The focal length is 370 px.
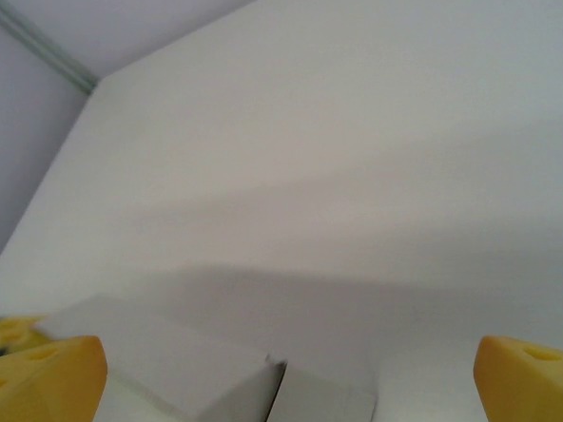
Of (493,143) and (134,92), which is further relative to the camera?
(134,92)

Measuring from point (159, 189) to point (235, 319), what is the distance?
0.738 ft

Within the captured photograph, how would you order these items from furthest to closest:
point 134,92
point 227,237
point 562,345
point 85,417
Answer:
point 134,92 → point 227,237 → point 562,345 → point 85,417

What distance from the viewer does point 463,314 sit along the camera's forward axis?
0.21 meters

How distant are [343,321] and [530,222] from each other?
5.04 inches

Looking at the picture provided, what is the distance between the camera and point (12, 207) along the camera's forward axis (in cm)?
70.4

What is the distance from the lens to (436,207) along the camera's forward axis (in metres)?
0.25

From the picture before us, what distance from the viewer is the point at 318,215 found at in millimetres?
302

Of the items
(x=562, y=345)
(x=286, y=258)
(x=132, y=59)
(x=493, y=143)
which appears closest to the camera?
(x=562, y=345)

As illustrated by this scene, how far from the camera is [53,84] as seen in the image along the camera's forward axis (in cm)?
79.4

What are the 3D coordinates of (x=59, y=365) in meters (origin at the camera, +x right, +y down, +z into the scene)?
(-0.046, 0.032, 0.077)

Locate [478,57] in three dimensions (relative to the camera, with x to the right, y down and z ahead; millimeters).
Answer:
(158, -123, 291)

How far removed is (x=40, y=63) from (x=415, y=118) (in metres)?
0.81

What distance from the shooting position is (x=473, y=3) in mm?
324

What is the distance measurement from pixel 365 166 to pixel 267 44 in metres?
0.28

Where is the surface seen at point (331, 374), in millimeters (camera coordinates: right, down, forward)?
(31, 103, 232)

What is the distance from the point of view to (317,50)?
419mm

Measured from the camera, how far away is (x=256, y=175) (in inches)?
14.49

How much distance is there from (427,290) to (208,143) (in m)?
0.31

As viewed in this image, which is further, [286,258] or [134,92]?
[134,92]

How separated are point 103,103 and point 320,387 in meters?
0.70

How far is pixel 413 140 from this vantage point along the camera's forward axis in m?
0.29
